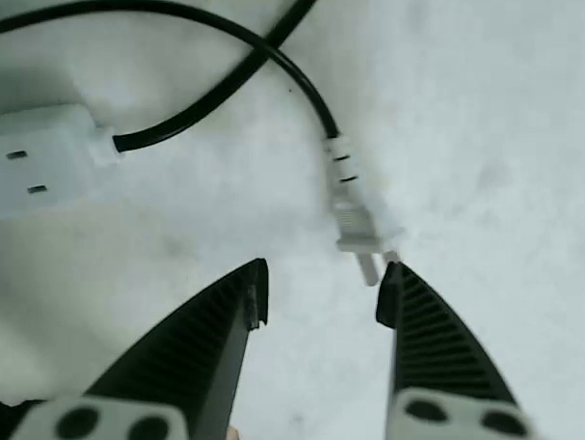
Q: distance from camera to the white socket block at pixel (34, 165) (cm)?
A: Estimated at 13.7 centimetres.
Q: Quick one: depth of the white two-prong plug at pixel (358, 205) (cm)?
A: 15.1 centimetres.
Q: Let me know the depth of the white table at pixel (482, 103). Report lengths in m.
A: The camera is 0.129 metres from the white table at pixel (482, 103).
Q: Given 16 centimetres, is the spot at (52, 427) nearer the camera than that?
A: yes
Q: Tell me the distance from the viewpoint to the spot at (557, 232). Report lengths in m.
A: 0.151 metres from the camera.
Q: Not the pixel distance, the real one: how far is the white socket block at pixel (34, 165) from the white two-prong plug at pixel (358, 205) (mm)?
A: My estimate is 106 millimetres.
